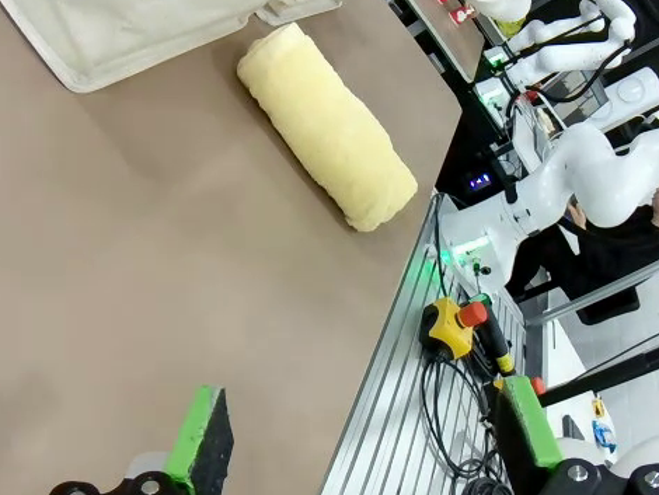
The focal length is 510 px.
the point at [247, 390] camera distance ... 13.0 inches.
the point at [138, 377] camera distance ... 10.8 inches.
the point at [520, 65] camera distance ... 79.5 inches.
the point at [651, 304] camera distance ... 95.1 inches.
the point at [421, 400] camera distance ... 29.0 inches.
